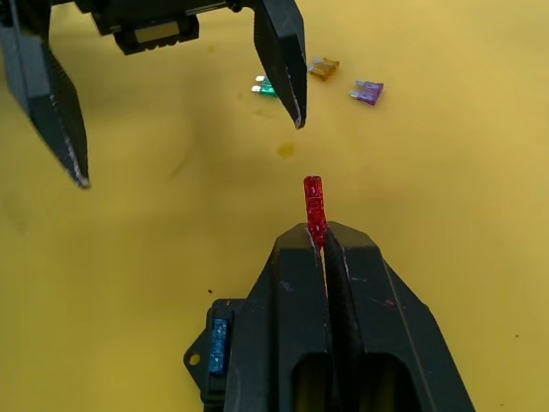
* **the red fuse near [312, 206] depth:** 4.0 in
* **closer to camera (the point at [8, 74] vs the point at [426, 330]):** the point at [426, 330]
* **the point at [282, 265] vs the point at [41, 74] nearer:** the point at [282, 265]
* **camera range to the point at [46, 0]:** 5.4 in
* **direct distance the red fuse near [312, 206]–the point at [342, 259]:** 1.1 in
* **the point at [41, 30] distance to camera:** 5.5 in
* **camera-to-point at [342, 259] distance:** 3.0 in
